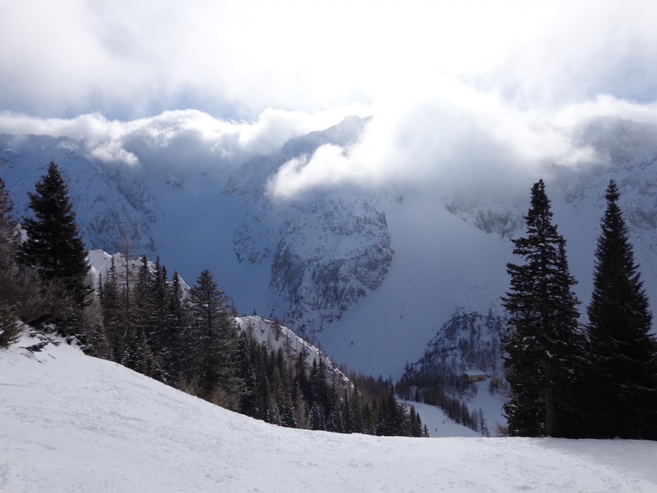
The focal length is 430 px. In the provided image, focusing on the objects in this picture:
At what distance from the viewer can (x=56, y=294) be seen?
2289 centimetres

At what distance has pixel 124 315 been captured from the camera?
46469 mm

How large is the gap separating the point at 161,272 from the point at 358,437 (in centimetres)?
3607

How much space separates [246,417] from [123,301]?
107 ft

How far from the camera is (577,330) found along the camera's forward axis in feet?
73.2

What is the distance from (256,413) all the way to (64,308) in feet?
108

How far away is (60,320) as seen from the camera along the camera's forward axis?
2253 centimetres

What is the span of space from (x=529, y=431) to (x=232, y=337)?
1178 inches

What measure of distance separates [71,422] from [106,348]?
2454cm

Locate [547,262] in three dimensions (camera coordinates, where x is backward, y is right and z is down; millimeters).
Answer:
(-22000, 11294, 831)

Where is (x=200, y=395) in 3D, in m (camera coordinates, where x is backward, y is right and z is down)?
(-34.53, -10.35, 12.07)

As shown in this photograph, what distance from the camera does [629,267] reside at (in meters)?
28.9

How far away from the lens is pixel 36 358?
56.1ft

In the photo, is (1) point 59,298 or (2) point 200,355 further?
(2) point 200,355

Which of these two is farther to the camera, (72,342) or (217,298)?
(217,298)

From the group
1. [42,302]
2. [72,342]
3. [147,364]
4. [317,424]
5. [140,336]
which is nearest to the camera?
[42,302]

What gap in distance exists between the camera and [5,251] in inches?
805

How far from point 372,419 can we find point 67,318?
62.9m

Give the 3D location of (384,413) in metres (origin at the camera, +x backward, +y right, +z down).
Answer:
(-69.31, 9.19, 27.23)

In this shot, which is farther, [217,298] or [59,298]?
[217,298]

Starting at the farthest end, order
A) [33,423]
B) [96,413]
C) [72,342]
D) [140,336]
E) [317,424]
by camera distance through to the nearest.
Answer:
[317,424]
[140,336]
[72,342]
[96,413]
[33,423]

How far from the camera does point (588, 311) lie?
25.5 m

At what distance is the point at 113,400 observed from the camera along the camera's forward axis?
1606 cm
